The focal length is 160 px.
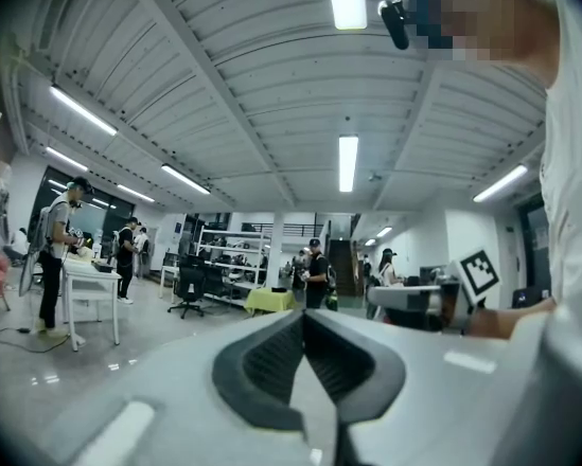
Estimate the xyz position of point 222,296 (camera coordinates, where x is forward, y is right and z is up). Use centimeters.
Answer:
(325.7, -152.7, -139.2)

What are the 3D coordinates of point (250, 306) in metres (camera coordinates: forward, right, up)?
(2.788, -0.757, -1.375)

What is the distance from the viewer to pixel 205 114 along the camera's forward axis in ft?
5.874

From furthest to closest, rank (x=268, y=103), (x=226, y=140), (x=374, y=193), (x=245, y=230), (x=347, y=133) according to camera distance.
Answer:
(x=245, y=230), (x=374, y=193), (x=226, y=140), (x=347, y=133), (x=268, y=103)

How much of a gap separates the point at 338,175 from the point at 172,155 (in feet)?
11.217

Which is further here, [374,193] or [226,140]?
[374,193]

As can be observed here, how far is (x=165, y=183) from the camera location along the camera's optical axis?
3.832 m

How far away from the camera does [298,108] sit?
66.14 inches

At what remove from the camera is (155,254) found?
15.754 ft

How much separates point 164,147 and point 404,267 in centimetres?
672.8

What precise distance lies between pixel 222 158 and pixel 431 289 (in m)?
3.389

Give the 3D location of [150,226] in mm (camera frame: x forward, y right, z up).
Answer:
(4598, -4940, 239)

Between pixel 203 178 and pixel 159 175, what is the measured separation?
4.152 feet

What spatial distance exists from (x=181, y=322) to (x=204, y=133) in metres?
3.158

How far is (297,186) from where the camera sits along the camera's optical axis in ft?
12.086

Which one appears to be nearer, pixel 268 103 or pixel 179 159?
pixel 268 103

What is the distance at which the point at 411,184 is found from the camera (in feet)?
9.229

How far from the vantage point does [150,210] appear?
4.592m

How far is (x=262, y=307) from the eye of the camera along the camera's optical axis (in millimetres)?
2730

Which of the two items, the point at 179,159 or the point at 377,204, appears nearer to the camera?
the point at 179,159

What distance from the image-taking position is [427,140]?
1.683 m

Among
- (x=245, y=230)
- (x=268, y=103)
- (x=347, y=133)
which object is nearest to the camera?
(x=268, y=103)

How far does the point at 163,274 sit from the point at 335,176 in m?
4.627
